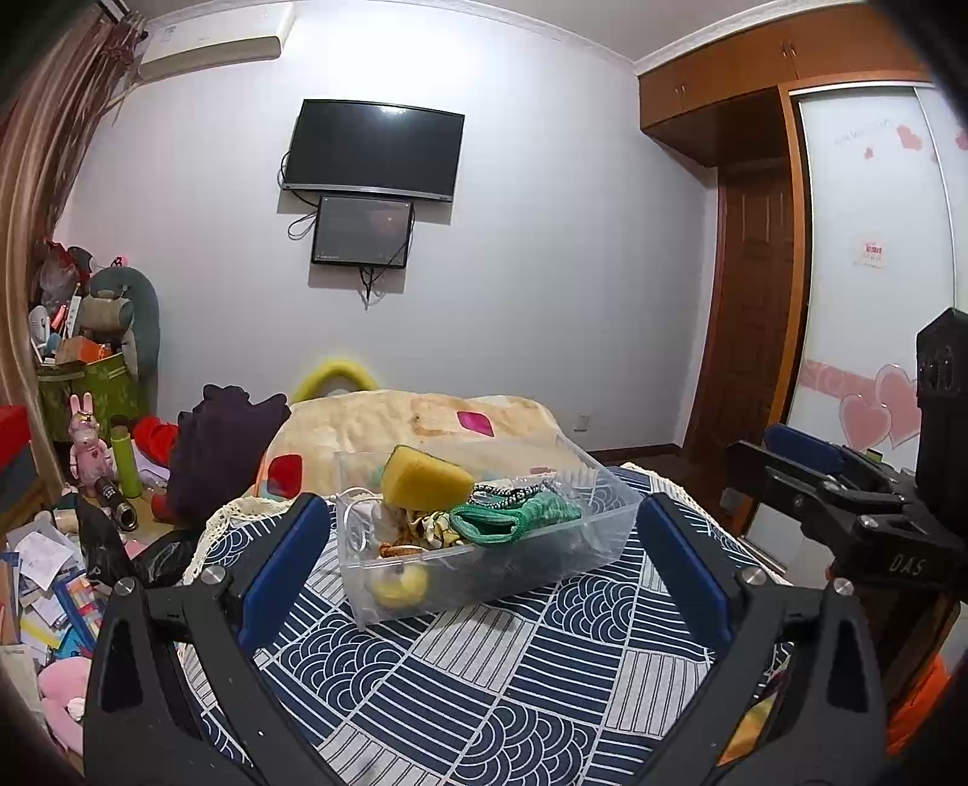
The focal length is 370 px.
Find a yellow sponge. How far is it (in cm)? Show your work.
Pixel: (418, 481)
Endpoints: (383, 469), (466, 501)
Size in pixels = sqrt((466 - 383)^2 + (501 - 469)^2) = 89 px
Physical size ≈ 6.6 cm
Depth = focal length * physical size / size in pixels = 370 * 6.6 / 89 = 27.4 cm
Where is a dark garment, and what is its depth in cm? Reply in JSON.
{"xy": [223, 440], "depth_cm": 61.6}
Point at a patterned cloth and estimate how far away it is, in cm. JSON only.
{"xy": [562, 683], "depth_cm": 19.5}
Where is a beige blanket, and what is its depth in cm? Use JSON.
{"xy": [368, 421], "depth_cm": 79.3}
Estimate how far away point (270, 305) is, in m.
1.359
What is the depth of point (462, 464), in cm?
40.0
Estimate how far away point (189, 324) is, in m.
1.232
